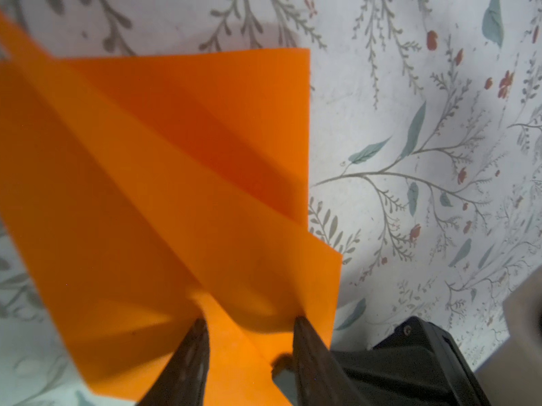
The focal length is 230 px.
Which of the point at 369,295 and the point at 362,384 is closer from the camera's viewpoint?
the point at 362,384

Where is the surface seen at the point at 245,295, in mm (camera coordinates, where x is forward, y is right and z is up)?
(93, -11, -35)

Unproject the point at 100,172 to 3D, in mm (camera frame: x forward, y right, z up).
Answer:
(60, -48, 8)

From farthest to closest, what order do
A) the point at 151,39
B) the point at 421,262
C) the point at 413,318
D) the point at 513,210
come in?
the point at 513,210 > the point at 421,262 > the point at 413,318 > the point at 151,39

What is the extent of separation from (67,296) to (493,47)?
23.7 cm

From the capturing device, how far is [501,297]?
0.326 metres

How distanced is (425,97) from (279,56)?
0.092 meters

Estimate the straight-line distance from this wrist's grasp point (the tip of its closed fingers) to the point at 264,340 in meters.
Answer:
0.017

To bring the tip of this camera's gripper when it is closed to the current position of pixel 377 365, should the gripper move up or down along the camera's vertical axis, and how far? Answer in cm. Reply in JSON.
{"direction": "down", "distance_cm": 2.5}

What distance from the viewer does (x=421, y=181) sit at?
14.8 cm

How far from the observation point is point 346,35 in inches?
3.58

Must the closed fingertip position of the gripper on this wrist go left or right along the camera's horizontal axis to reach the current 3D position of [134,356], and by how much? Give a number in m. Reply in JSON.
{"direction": "left", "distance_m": 0.042}

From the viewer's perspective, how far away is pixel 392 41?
0.103m

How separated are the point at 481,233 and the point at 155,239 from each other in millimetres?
275

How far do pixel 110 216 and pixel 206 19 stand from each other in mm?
62

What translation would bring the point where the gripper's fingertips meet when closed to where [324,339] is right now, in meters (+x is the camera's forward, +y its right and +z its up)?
(0.031, 0.037, -0.018)

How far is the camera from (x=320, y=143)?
3.91 inches

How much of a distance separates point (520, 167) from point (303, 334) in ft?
0.861

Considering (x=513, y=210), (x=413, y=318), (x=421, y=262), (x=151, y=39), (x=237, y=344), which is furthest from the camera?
(x=513, y=210)

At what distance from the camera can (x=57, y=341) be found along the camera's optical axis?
68 mm

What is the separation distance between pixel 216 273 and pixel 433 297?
0.703 feet

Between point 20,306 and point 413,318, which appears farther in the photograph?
point 413,318

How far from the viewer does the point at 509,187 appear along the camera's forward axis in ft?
0.737

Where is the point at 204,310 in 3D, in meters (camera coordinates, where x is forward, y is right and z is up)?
(0.089, -0.027, -0.040)

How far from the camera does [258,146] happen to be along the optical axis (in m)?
0.082

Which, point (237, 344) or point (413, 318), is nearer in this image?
point (237, 344)

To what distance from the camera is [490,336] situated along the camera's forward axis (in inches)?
14.41
